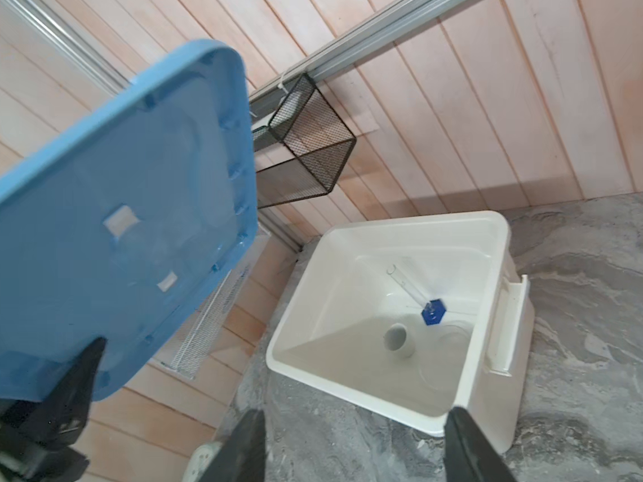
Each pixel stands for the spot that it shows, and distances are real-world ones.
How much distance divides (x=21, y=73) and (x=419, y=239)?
764 mm

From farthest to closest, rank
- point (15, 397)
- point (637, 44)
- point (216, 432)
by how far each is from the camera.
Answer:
point (216, 432) > point (637, 44) > point (15, 397)

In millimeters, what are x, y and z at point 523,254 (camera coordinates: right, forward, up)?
(314, 561, -19)

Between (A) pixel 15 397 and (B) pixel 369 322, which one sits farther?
(B) pixel 369 322

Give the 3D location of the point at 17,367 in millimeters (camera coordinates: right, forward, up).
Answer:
(-217, 298, -84)

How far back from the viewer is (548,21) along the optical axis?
384 millimetres

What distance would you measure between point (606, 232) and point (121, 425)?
90.8cm

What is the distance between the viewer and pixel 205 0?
0.570 m

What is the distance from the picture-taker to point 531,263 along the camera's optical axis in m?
0.544

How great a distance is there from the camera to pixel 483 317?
0.361m

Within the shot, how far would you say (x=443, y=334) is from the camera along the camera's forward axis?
582 millimetres

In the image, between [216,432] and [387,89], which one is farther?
[216,432]

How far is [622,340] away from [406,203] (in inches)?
16.40

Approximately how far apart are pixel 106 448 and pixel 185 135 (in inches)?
28.85

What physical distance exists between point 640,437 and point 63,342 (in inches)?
21.20

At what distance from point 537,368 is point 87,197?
503 mm

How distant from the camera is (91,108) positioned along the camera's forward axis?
78.6 centimetres

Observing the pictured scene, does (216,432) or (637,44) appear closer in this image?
(637,44)

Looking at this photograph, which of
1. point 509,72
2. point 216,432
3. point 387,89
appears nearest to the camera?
point 509,72

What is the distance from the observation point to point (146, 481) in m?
0.826

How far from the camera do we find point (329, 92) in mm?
611

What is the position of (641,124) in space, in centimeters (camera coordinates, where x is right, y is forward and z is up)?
(39.1, 42.0, 13.4)

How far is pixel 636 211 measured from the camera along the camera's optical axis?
47.7 centimetres
